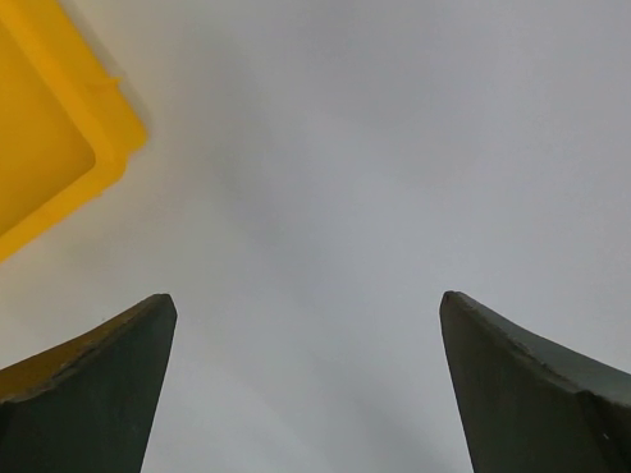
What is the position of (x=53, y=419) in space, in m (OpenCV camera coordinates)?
(-0.043, 0.030, 0.081)

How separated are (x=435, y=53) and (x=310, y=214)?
0.115m

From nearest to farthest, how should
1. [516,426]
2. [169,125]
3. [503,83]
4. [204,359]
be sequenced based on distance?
[516,426], [503,83], [169,125], [204,359]

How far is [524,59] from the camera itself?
255mm

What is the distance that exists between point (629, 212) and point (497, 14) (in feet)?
0.415

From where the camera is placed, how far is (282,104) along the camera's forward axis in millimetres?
291

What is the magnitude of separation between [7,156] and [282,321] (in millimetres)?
217

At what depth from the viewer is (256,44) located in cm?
28.1

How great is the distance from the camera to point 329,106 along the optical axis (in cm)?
28.6

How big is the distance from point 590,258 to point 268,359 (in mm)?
217

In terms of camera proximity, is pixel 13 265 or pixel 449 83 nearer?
pixel 449 83

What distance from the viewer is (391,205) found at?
30.0 centimetres

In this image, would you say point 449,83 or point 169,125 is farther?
point 169,125

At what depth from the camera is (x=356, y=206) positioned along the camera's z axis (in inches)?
11.98

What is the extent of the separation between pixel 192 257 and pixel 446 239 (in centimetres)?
16.6

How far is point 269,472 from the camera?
0.404 m

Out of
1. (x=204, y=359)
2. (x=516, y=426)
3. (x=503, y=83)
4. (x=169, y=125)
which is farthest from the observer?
(x=204, y=359)

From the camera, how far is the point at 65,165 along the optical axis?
1.097 ft

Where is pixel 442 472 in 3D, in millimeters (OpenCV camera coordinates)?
(92, 171, 367)

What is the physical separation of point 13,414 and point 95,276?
31.9 centimetres

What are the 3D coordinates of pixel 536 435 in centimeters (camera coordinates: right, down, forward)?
(3.9, 3.5, 9.0)

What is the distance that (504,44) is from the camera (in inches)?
10.00

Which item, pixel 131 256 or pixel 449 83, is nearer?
pixel 449 83
